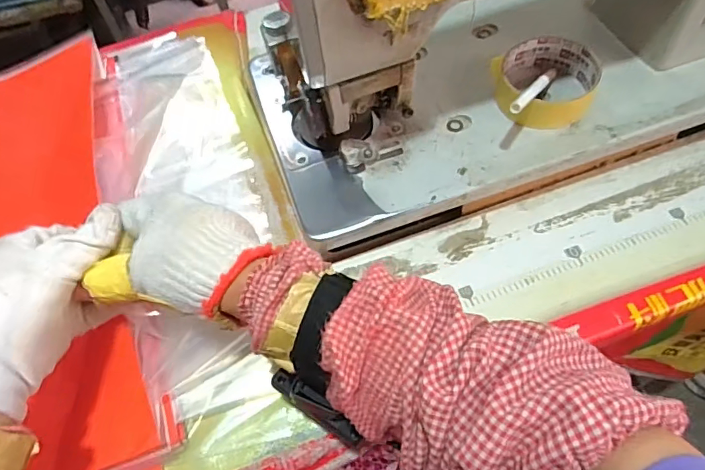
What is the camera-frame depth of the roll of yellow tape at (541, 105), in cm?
42.1
